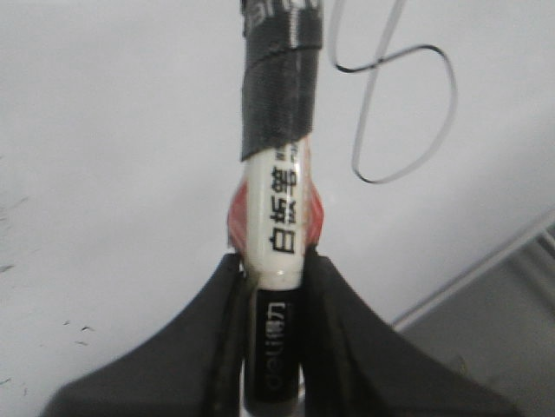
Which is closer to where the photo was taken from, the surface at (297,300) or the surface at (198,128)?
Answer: surface at (297,300)
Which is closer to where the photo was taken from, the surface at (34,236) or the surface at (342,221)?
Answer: surface at (34,236)
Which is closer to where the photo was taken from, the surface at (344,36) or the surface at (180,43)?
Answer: surface at (180,43)
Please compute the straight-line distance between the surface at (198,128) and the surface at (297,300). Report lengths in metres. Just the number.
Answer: 0.171
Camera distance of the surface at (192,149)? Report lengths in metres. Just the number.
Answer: 0.261
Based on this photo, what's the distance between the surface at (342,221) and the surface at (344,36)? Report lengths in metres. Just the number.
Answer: 0.135
